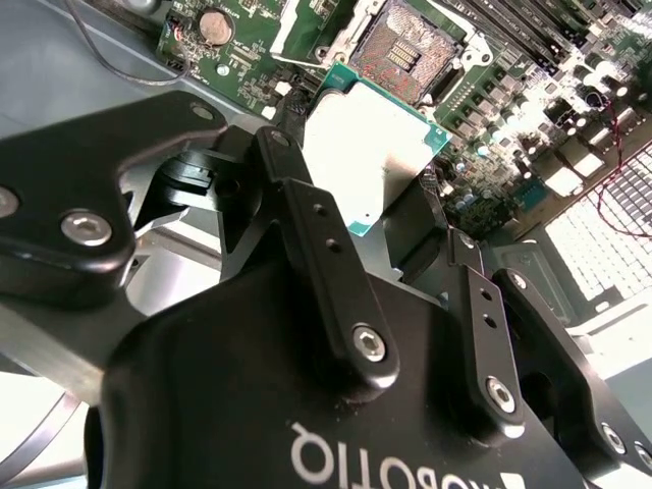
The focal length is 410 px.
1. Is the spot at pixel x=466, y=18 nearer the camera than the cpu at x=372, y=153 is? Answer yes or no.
No
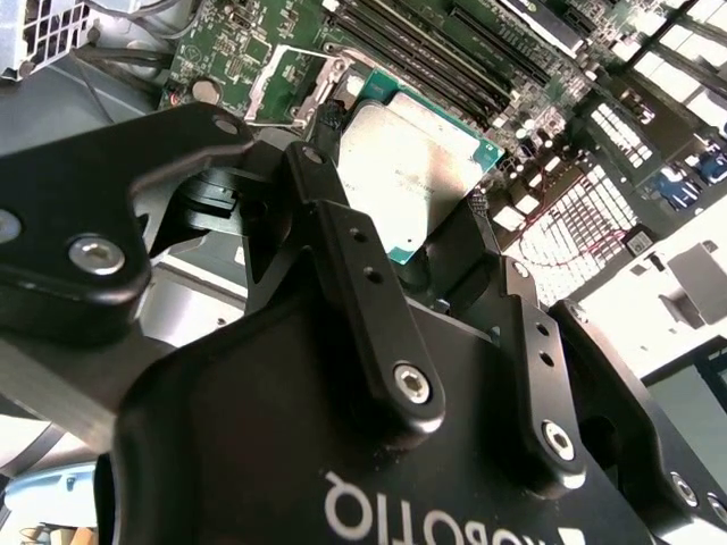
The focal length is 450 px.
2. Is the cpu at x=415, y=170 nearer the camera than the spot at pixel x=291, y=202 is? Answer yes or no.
No
